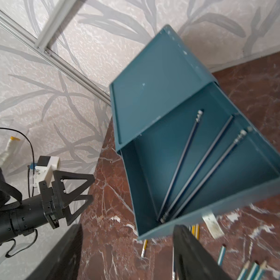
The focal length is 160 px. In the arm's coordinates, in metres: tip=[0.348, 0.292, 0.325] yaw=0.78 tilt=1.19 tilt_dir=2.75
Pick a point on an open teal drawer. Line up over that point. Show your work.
Open teal drawer: at (235, 201)
Where the gripper would land: (250, 243)
Error right in the image ≈ 0.037 m, after correcting for the viewing angle (in raw pixels, the point is left of the landing spot)
Error up in the image ≈ 0.031 m
Image right, in the arm's axes = (cos(yaw), sin(yaw)) = (cos(0.78), sin(0.78)) = (0.711, 0.703)
Image up, in the arm's axes = (-sin(yaw), cos(yaw)) = (-0.703, 0.711)
Move = error right × image right + error up × image up = 0.037 × (0.711, 0.703) + 0.031 × (-0.703, 0.711) = (0.005, 0.048) m
New position = tip + move = (0.348, 0.292) + (0.005, 0.048) = (0.353, 0.340) m
Length of the move = √(0.005² + 0.048²) = 0.048 m
Lined up to begin with (within 0.02 m)? 0.048 ≥ 0.02, so no
